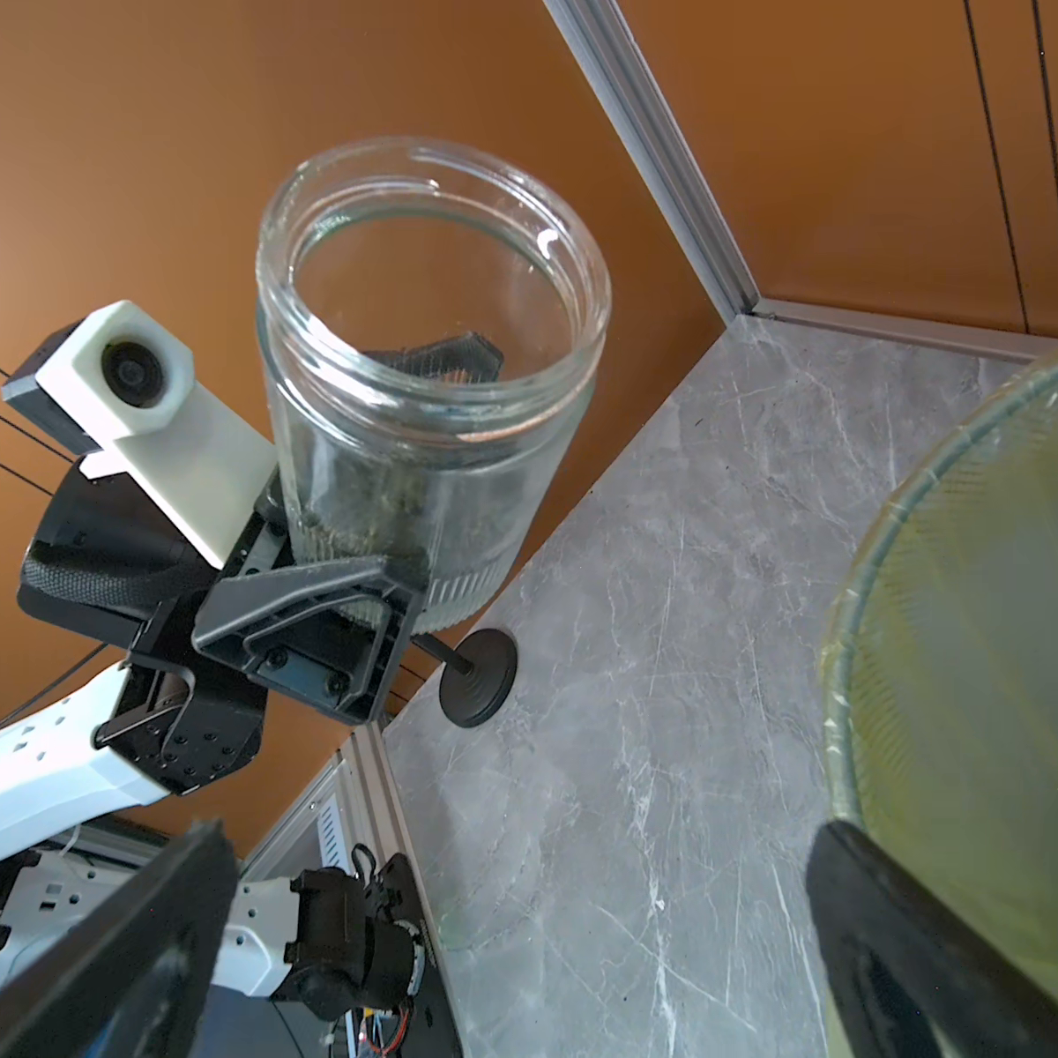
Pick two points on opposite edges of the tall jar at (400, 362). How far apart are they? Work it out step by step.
Real size: about 11.1 cm
Edges: (307, 560), (497, 159)
Size in pixels = sqrt((497 - 307)^2 + (560 - 159)^2) = 444 px
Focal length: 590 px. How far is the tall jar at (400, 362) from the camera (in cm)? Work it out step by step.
Depth = focal length * real size / size in pixels = 590 * 11.1 / 444 = 14.8 cm
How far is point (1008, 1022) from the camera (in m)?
0.06
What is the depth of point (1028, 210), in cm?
45.0
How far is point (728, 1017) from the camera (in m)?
0.39
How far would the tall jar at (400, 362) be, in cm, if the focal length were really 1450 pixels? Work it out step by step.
Depth = focal length * real size / size in pixels = 1450 * 11.1 / 444 = 36.2 cm
